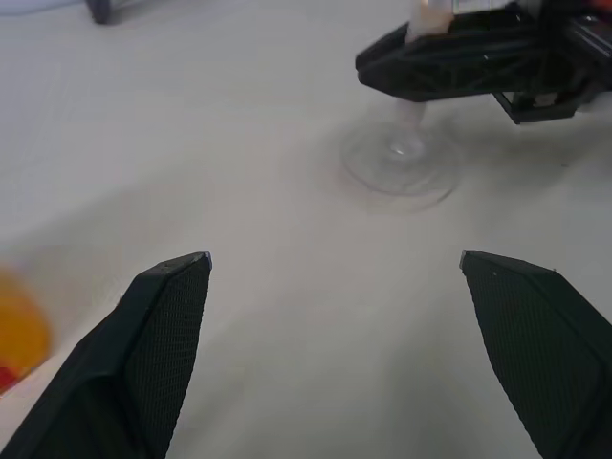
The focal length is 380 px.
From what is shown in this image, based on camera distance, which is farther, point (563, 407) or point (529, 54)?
point (529, 54)

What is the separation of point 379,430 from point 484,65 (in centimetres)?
14.8

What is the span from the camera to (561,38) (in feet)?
0.478

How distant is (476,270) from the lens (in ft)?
0.325

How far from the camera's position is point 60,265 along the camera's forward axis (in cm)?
17.7

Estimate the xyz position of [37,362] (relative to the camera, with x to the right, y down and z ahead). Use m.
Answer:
(-0.102, 0.051, 0.146)

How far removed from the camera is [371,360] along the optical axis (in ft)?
0.458

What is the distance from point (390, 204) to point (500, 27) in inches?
3.58

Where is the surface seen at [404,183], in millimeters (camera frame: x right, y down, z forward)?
(55, -27, 206)

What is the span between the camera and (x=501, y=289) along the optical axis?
3.34 inches

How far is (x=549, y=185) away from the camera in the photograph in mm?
197

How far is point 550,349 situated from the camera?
0.067 metres

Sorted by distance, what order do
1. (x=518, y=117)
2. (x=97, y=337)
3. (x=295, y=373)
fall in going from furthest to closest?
(x=518, y=117)
(x=295, y=373)
(x=97, y=337)

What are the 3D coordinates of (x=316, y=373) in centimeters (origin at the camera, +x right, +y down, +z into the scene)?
(0.5, 5.1, 13.7)

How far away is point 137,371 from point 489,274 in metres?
0.079

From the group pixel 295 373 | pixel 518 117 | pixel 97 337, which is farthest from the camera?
pixel 518 117

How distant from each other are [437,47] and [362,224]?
84mm

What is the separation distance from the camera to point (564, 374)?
64 millimetres

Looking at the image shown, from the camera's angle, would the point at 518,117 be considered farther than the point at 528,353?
Yes

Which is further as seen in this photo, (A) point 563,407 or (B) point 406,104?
(B) point 406,104

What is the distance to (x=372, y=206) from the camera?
0.197m

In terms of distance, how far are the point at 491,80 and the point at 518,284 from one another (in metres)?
0.119
